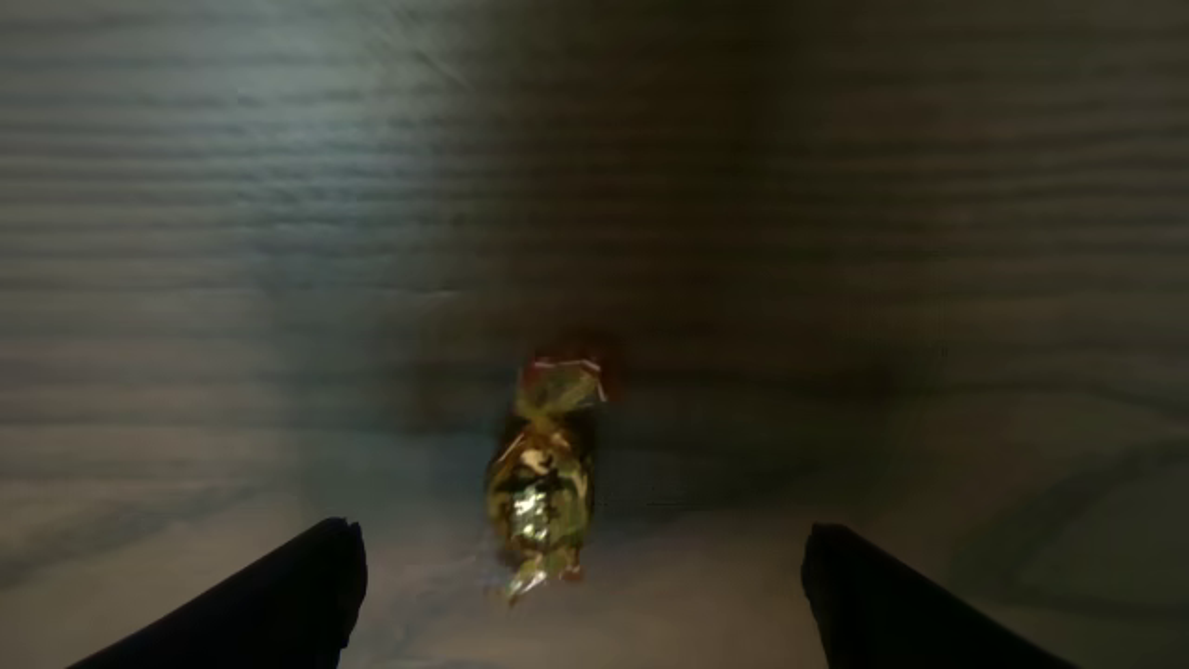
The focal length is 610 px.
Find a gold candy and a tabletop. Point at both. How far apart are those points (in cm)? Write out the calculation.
Gold candy: at (541, 478), depth ≈ 11.2 cm
Tabletop: at (892, 222), depth ≈ 11.0 cm
Difference in the image plane ≈ 7.9 cm
Depth difference = 11.2 − 11.0 = 0.2 cm
Total distance = √(difference in the image plane² + depth difference²) = √(7.9² + 0.2²) = 7.9 cm
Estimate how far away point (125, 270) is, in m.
0.10
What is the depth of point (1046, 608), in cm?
14.6
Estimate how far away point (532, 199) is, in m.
0.10
